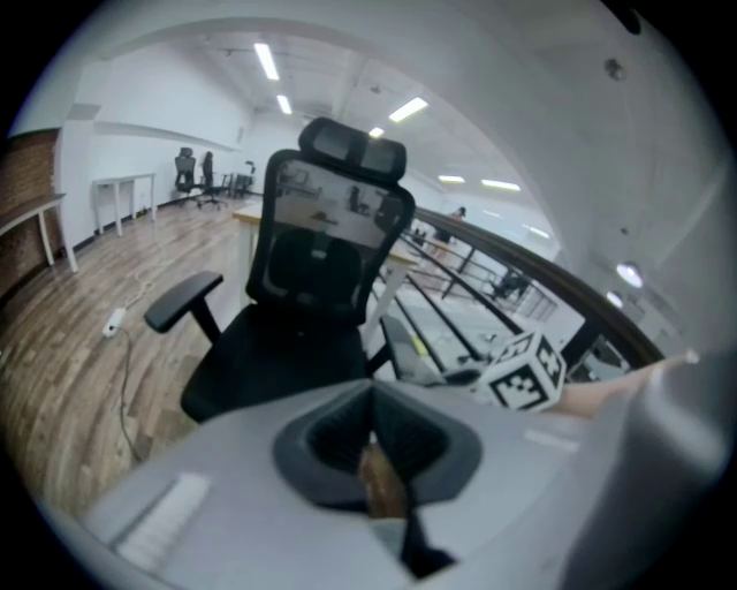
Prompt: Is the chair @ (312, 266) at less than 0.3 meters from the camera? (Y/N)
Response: N.

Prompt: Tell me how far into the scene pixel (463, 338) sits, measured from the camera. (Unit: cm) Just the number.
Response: 63.0

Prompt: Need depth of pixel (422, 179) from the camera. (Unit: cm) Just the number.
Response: 498.5

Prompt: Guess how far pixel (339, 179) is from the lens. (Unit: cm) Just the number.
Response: 49.4

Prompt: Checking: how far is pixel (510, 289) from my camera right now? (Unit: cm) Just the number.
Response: 324.6

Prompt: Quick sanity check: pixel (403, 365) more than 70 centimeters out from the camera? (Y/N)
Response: N.

